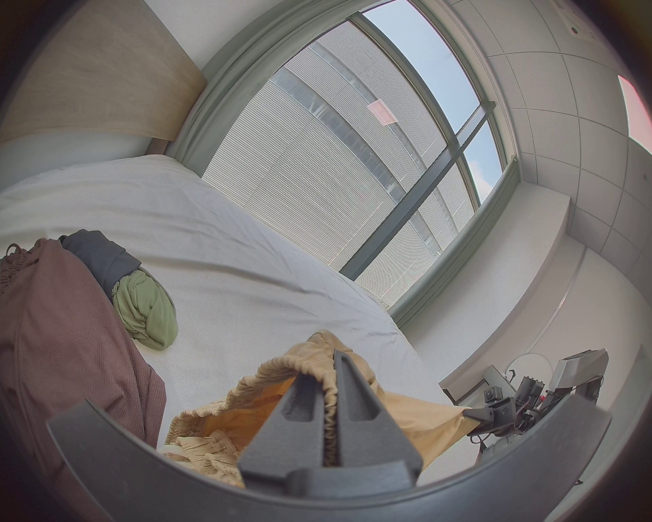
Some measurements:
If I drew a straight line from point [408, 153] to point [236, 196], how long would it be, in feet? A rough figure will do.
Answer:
~5 feet
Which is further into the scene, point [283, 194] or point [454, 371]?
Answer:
point [454, 371]
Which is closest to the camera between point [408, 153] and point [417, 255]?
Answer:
point [408, 153]
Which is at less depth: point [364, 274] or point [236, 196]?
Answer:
point [236, 196]
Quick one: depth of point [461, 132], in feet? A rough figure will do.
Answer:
~4 feet
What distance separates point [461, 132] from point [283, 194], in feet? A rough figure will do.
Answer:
~6 feet
